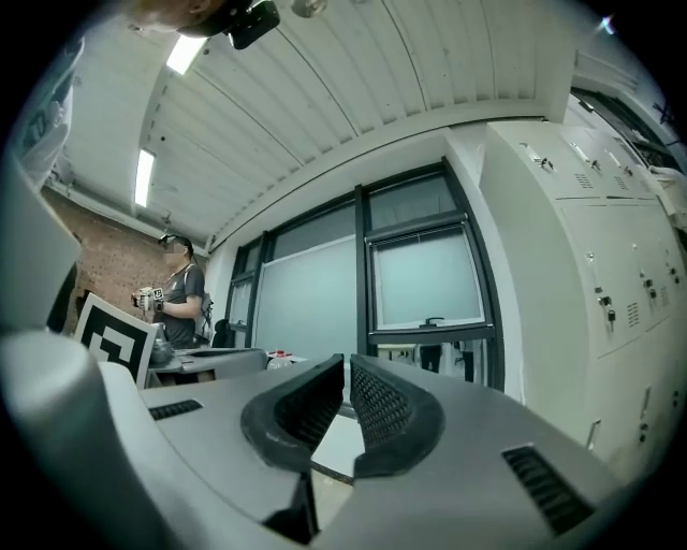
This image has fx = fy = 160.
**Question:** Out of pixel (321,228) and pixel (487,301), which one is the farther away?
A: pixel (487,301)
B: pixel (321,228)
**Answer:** B

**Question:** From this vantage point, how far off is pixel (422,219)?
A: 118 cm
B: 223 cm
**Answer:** A

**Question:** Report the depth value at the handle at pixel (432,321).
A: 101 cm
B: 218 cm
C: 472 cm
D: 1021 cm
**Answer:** A

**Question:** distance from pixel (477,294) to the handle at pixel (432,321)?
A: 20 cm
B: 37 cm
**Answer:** B

